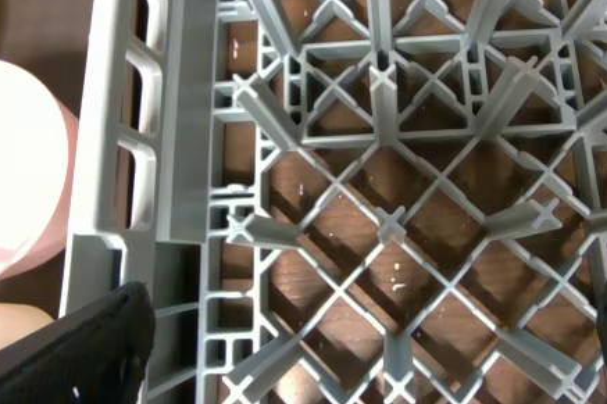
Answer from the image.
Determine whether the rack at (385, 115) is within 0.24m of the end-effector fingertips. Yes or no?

yes

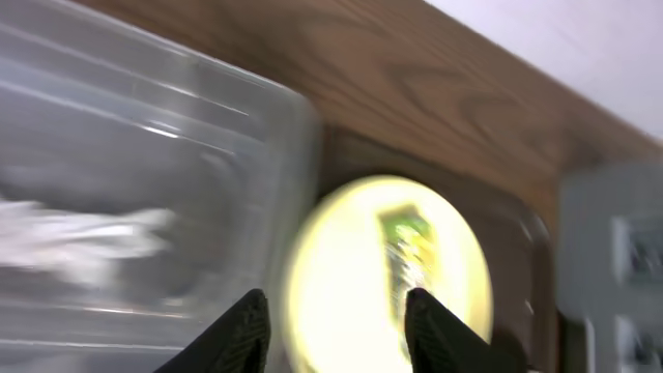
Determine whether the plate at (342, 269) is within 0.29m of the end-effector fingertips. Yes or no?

yes

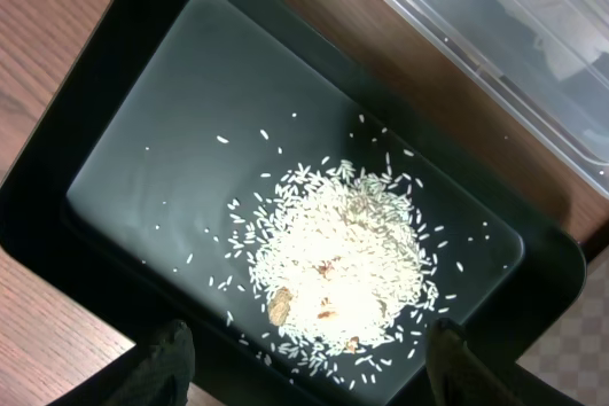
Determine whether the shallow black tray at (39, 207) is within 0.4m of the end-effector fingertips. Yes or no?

yes

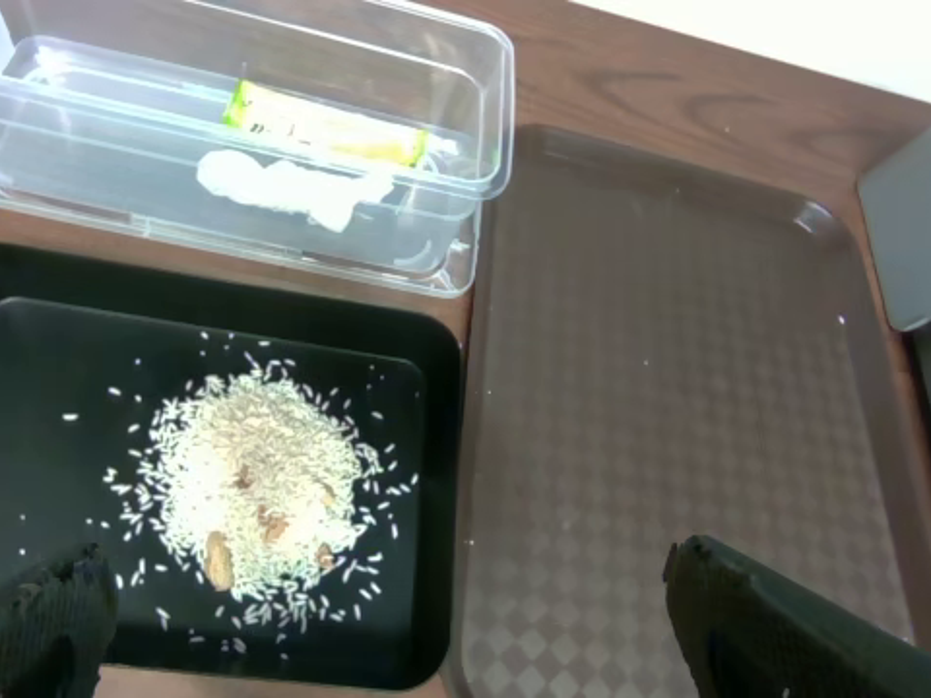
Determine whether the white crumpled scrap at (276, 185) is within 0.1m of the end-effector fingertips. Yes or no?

no

